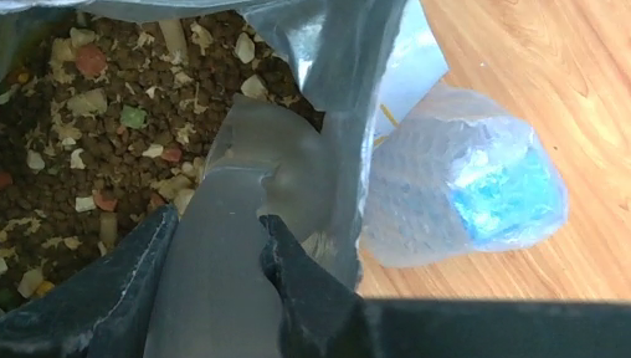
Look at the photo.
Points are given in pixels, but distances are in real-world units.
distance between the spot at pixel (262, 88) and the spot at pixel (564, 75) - 26.5 centimeters.
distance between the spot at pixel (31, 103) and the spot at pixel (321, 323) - 26.9 centimeters.
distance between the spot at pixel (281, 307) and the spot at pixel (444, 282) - 34.7 centimeters.
